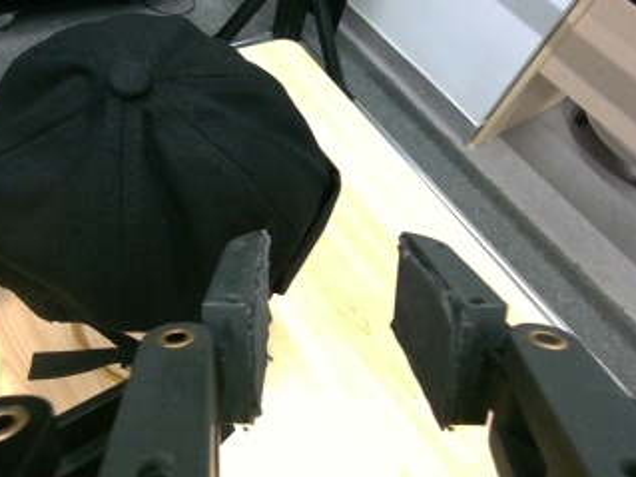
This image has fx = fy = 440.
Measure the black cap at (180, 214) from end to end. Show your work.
True size ≈ 16.6 cm
Opposite edges: (1, 83), (284, 290)
Apparent size = √((284 − 1)² + (290 − 83)²) = 351 px
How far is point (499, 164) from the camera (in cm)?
151.9
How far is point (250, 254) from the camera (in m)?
0.092
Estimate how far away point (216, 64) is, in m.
0.194
